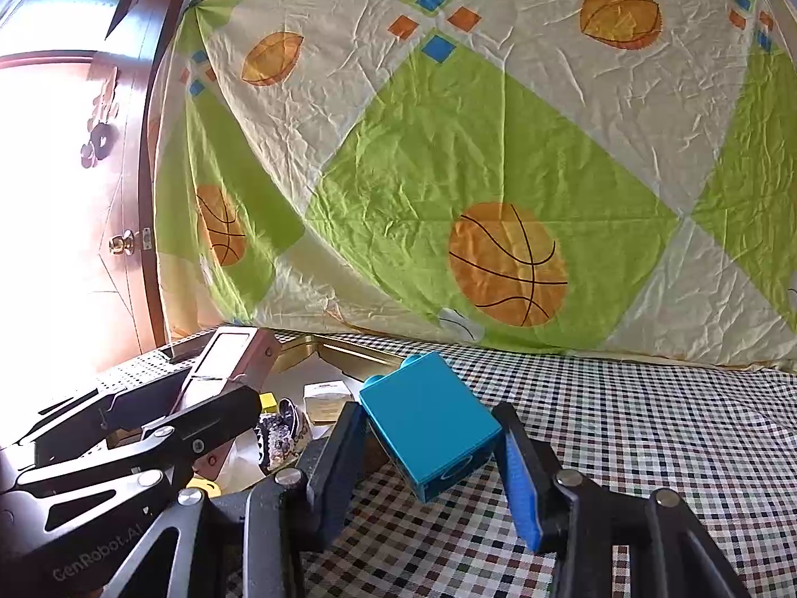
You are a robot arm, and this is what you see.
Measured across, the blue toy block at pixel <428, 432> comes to 33mm.
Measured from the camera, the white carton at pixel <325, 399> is 265mm away.
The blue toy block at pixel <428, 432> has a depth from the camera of 99mm.
